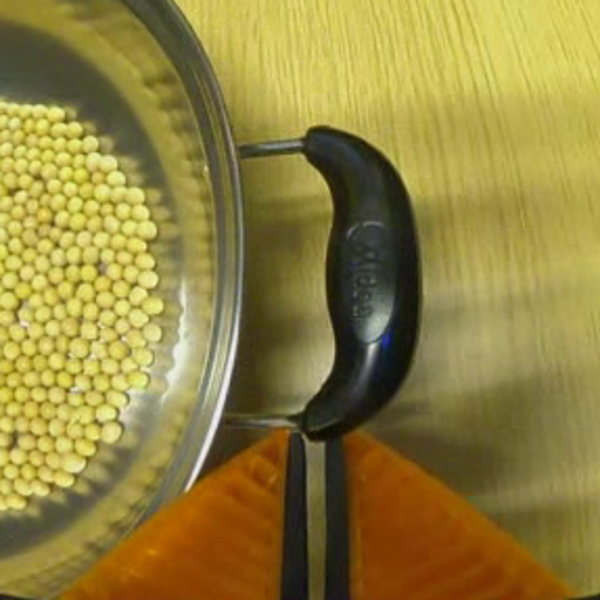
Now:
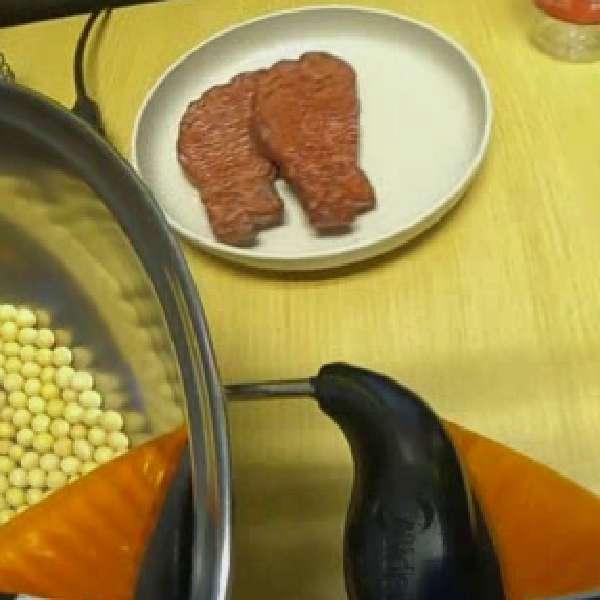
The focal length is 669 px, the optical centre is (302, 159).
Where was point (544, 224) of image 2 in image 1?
out of view
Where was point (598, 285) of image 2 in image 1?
out of view
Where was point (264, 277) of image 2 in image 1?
out of view
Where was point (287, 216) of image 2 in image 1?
out of view
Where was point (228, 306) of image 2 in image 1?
out of view
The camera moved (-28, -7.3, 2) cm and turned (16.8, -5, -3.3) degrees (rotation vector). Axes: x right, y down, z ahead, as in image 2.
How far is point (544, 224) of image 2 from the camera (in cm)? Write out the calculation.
Same point in image 1: out of view, so can't triangulate
Depth ≈ 33.7 cm
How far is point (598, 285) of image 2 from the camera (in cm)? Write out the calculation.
Same point in image 1: out of view, so can't triangulate
Depth ≈ 30.5 cm
